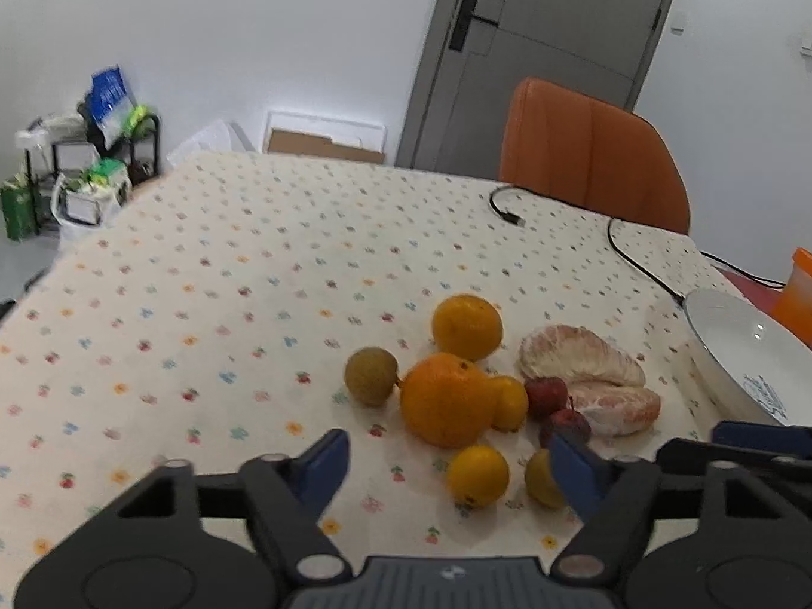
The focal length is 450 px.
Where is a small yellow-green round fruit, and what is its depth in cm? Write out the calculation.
Location: (368, 373)
Opposite edges: (359, 400), (382, 348)
Apparent size = sqrt((382 - 359)**2 + (400 - 348)**2) = 57 px
Real size ~ 2.6 cm
Distance = focal length * real size / apparent size = 450 * 2.6 / 57 = 20.5 cm
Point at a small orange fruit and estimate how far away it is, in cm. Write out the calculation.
Location: (468, 324)
Opposite edges: (433, 315), (501, 337)
Apparent size = sqrt((501 - 433)**2 + (337 - 315)**2) = 71 px
Real size ~ 4.0 cm
Distance = focal length * real size / apparent size = 450 * 4.0 / 71 = 25.4 cm
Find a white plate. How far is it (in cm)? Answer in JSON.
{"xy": [753, 365], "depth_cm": 34.5}
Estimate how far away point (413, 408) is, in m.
0.187
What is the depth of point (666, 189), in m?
0.764
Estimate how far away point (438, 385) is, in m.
0.186
